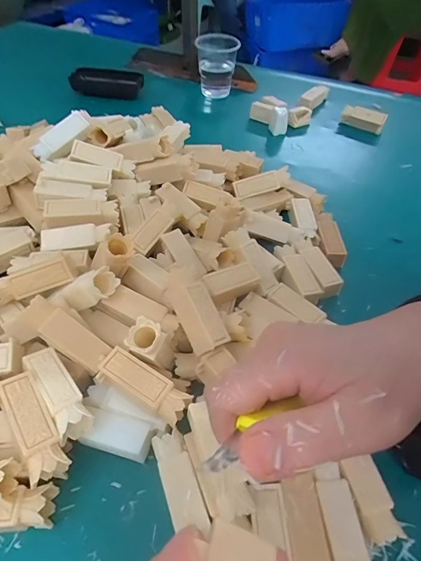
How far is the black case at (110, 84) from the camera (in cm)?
57.0
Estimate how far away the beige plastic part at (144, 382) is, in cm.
23.4
